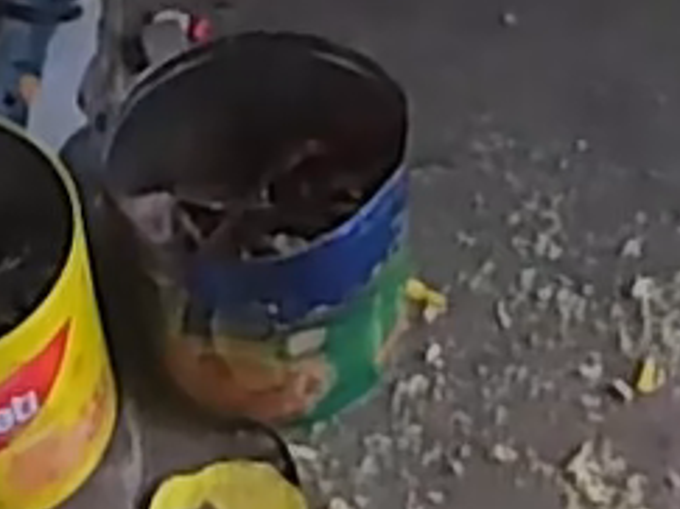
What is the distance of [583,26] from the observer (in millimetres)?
1044

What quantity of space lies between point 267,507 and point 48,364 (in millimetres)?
154

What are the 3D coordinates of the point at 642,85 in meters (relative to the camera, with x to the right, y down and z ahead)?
(0.180, -0.102, 1.011)

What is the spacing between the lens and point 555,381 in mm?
879

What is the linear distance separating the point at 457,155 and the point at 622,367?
163 millimetres

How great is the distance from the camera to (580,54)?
1027 millimetres

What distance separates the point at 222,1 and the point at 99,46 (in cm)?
9.0

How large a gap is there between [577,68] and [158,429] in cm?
34.9

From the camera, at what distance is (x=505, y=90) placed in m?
0.994

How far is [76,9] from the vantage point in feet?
3.229

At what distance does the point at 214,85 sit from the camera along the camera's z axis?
2.835 feet

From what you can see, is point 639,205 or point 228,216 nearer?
point 228,216

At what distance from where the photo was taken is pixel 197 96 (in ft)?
2.840

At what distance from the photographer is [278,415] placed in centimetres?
85.0

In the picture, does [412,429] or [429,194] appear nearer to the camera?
[412,429]

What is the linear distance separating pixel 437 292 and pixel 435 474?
0.110 m

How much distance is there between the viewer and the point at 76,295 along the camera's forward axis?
740 mm

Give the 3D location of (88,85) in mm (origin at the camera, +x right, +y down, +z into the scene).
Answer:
(-152, -103, 982)

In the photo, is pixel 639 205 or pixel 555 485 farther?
pixel 639 205

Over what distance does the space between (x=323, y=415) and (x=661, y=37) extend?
0.353 metres

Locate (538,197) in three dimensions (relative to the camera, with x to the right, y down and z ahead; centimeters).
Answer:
(11.1, -3.2, 94.4)
